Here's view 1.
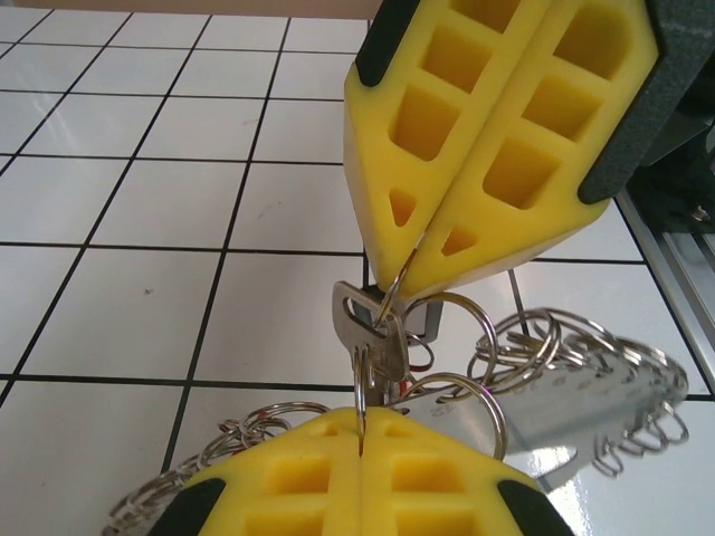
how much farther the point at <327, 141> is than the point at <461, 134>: 31.9 cm
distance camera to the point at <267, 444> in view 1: 7.6 cm
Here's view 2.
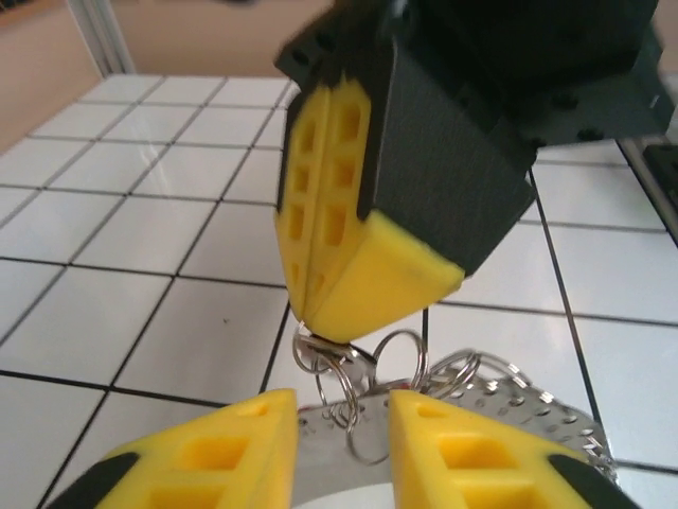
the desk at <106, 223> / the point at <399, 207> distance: 38.2 cm
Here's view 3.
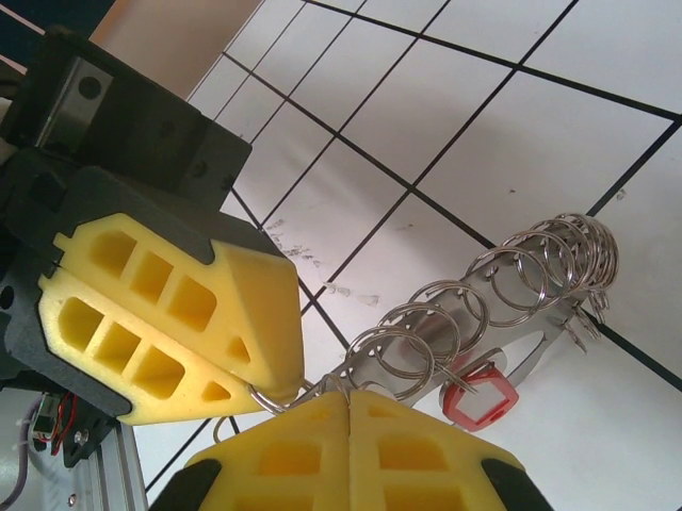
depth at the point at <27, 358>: 10.6 cm
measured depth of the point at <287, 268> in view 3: 11.6 cm
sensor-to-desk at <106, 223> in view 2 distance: 39.3 cm
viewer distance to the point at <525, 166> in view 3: 23.5 cm
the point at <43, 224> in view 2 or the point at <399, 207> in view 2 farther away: the point at <43, 224> in view 2
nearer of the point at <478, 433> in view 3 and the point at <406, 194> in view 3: the point at <478, 433> in view 3
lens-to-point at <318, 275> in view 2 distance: 10.5 cm
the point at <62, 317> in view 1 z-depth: 27.6 cm
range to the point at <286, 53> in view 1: 49.6 cm
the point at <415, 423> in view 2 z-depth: 7.4 cm
